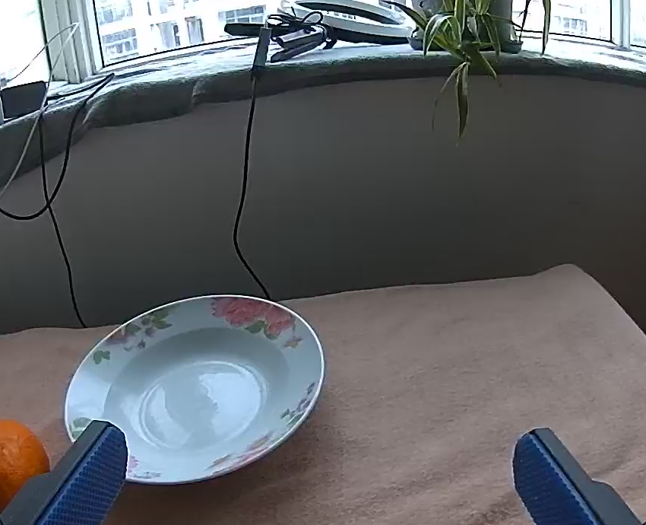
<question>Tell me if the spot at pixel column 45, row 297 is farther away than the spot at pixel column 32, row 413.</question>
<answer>Yes</answer>
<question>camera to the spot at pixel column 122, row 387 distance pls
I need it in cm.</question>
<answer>Approximately 30.9 cm</answer>
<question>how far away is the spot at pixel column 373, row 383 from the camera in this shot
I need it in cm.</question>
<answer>Approximately 31.3 cm</answer>
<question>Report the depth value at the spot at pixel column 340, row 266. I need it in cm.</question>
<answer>Approximately 55.4 cm</answer>
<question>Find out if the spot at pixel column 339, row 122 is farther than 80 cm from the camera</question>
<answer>No</answer>
